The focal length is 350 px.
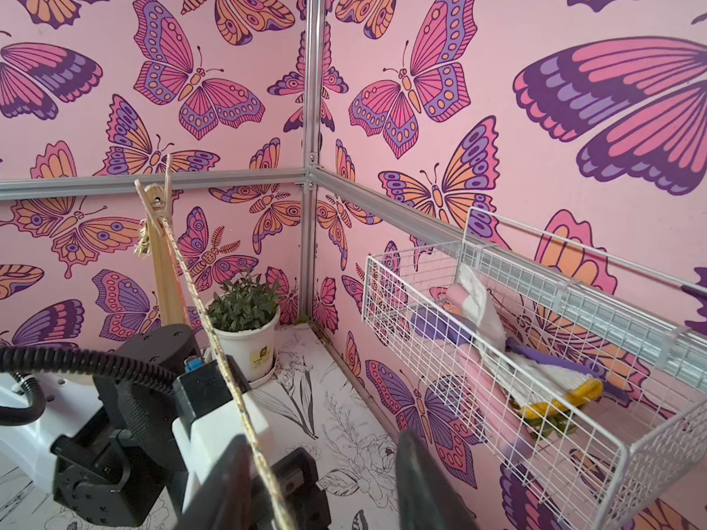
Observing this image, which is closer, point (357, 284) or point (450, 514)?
point (450, 514)

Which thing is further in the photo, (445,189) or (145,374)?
(445,189)

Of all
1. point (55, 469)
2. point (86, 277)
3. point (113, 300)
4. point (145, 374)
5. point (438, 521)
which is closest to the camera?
point (438, 521)

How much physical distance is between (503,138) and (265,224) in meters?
0.607

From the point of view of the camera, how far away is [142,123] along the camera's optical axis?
2.213 feet

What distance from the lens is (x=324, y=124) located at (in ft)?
2.714

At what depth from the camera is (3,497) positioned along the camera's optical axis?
0.513 metres

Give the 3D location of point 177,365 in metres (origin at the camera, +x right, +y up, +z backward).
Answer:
(-0.119, -0.062, -0.231)

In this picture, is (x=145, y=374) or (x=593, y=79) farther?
(x=593, y=79)

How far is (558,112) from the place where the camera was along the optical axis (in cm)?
39.9

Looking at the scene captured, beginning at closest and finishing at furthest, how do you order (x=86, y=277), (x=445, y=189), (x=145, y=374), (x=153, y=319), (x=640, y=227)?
(x=145, y=374) < (x=640, y=227) < (x=445, y=189) < (x=86, y=277) < (x=153, y=319)

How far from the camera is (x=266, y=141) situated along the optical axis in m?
0.818

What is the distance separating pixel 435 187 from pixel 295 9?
0.514 metres

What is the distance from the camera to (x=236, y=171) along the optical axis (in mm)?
798

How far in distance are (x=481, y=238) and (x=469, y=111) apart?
0.161 meters

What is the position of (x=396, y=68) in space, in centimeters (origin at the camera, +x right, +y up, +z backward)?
(6.9, 30.9, -59.7)

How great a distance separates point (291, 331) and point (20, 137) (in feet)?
2.252

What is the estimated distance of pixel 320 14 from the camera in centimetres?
75.3

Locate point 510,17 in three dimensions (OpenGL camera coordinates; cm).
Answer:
(18.2, 27.1, -42.4)

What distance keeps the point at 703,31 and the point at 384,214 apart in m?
0.408

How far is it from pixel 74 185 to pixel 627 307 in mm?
858

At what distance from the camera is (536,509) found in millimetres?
493

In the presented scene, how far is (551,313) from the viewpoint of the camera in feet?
1.431
